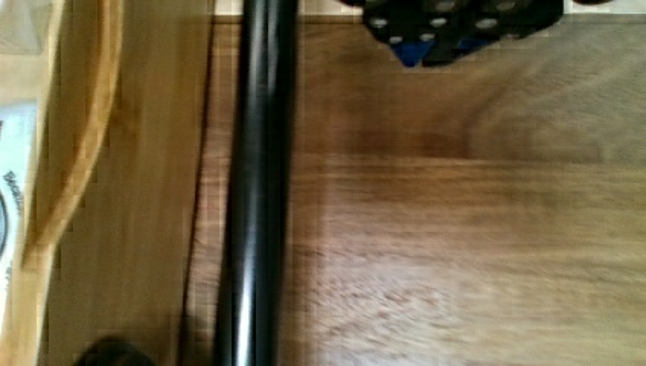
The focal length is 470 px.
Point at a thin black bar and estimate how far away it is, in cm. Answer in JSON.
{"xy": [246, 345], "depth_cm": 14.4}
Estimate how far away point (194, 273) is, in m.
0.22
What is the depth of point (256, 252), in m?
0.15
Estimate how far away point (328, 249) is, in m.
0.22
